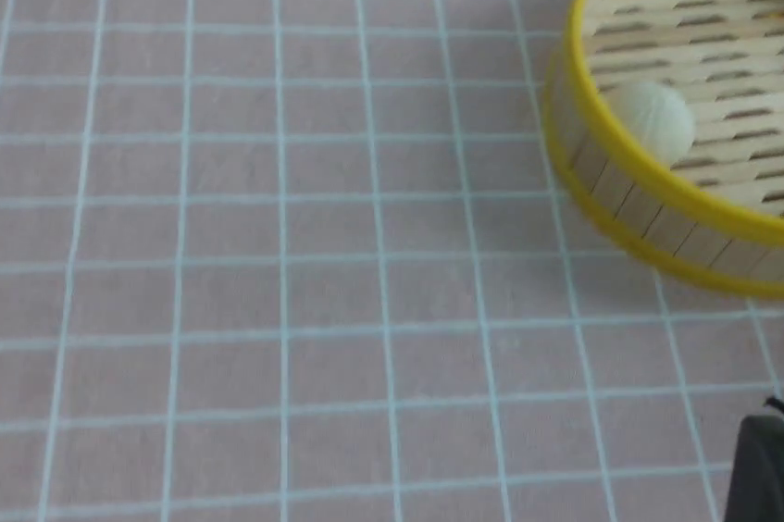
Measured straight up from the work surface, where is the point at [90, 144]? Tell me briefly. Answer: Measured up from the work surface, the point at [90, 144] is at 0.0 centimeters.
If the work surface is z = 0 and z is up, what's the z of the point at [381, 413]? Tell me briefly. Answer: Measured up from the work surface, the point at [381, 413] is at 0.0 centimeters.
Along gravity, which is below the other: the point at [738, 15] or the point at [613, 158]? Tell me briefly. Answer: The one that's lower is the point at [738, 15].
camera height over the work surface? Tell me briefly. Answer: The camera is 37.0 centimeters above the work surface.
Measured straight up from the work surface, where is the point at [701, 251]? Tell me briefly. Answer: The point at [701, 251] is 3.1 centimeters above the work surface.
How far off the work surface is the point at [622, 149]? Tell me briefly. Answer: Measured up from the work surface, the point at [622, 149] is at 6.3 centimeters.
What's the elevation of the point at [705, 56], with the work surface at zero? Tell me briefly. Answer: Measured up from the work surface, the point at [705, 56] is at 2.8 centimeters.
